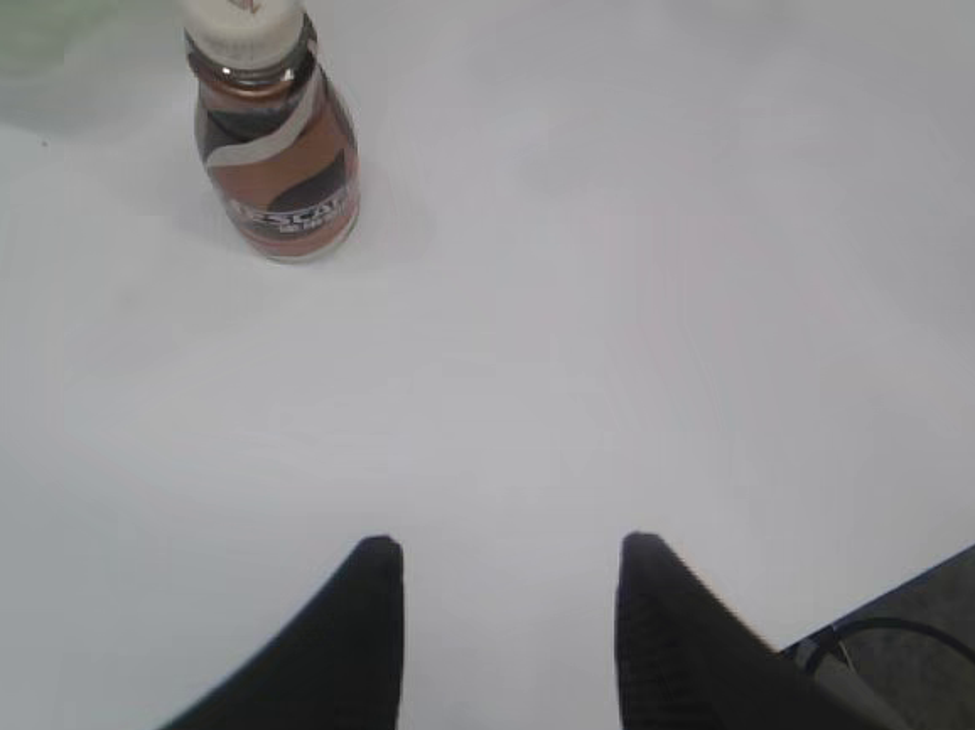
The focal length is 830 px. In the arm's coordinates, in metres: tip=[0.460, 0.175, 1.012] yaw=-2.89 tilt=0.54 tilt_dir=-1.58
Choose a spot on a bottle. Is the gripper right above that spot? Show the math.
Bottle: at (277, 144)
Where the gripper would land: (417, 531)
Gap right in the image ≈ -0.055 m
Gap up in the image ≈ 0.130 m
Image right, in the arm's axes = (cos(yaw), sin(yaw)) = (cos(-2.89), sin(-2.89)) = (-0.969, -0.249)
Image up, in the arm's axes = (-sin(yaw), cos(yaw)) = (0.249, -0.969)
Move = gap right × image right + gap up × image up = -0.055 × (-0.969, -0.249) + 0.130 × (0.249, -0.969) = (0.086, -0.112) m
Target = tip + move = (0.460, 0.175) + (0.086, -0.112) = (0.546, 0.063) m
Length of the move = √(0.086² + (-0.112)²) = 0.141 m
Lined up (within 0.02 m)? 0.141 ≥ 0.02, so no
